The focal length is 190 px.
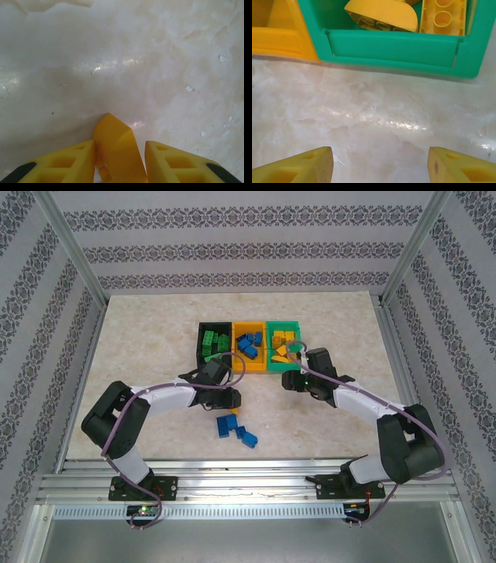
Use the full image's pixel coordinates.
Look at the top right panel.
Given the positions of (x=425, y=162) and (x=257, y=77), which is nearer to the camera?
(x=425, y=162)

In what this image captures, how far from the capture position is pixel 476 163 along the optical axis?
7.1cm

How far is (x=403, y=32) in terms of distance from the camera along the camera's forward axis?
12.1 centimetres

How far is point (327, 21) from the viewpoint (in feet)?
0.46

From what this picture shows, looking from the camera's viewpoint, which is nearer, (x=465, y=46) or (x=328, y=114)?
(x=465, y=46)

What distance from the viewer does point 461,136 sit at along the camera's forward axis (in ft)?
0.46

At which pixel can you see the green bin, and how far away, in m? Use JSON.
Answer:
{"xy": [389, 48], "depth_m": 0.127}

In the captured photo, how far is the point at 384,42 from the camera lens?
4.95 inches

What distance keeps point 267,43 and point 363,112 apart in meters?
0.11

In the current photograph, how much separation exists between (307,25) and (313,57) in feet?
0.10

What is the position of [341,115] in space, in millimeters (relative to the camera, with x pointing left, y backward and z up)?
(31, -178, -22)

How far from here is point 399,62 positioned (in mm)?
130

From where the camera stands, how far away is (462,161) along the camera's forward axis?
0.07 metres

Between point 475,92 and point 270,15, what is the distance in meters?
0.24

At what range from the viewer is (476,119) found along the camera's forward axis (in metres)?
0.14

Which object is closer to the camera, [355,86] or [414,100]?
[414,100]

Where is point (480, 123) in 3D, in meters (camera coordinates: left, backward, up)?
(-0.080, -0.137, -0.024)

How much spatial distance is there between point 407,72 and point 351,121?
0.07 metres
